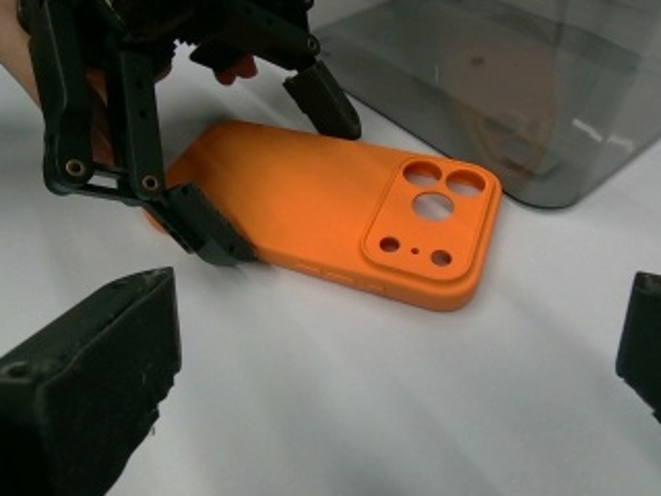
The 3D distance between the case at x=329, y=213 and the box at x=558, y=71 comes to 100 mm.
The 3D distance between the surface at x=374, y=315 and the surface at x=567, y=100 comes to 105 mm.
The 3D distance between the surface at x=248, y=151 and the surface at x=176, y=222 comes to 67 mm.
The 3D distance between the surface at x=112, y=466 and the surface at x=44, y=63 comes to 133 mm.
